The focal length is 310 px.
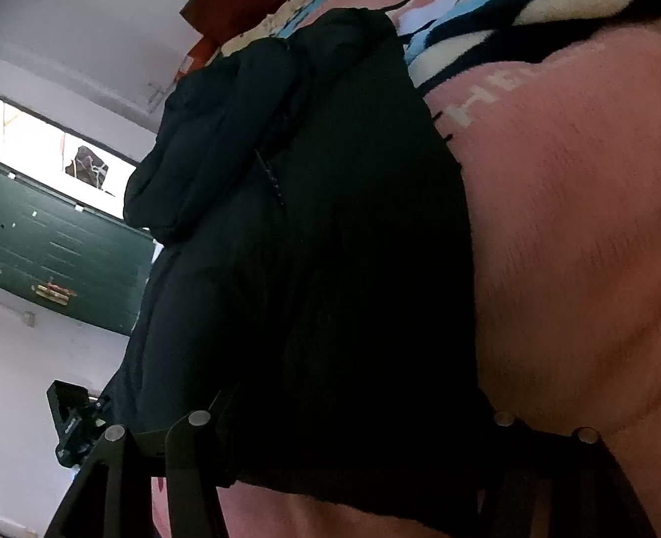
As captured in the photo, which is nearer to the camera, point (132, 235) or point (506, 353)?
point (506, 353)

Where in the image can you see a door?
(46, 259)

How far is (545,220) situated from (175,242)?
0.878ft

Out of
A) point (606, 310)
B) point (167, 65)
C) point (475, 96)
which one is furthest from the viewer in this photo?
point (167, 65)

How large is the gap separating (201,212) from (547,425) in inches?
9.99

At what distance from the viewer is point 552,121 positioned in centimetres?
8.2

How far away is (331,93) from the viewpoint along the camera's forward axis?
221 mm

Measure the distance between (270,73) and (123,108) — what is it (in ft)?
4.92

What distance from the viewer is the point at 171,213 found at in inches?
9.31

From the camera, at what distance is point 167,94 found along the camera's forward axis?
1.34 m

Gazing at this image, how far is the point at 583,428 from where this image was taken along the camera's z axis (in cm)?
5.5

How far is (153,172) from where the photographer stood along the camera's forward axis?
9.36 inches

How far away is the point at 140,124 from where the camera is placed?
121.2 cm

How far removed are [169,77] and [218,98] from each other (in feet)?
5.59

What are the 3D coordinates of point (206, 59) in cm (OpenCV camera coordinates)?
(-71.9, -118.0, 133.1)

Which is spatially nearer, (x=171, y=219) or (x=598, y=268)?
(x=598, y=268)

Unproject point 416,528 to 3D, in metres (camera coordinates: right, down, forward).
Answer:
(0.030, 0.094, 0.078)

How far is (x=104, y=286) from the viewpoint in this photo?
1743mm
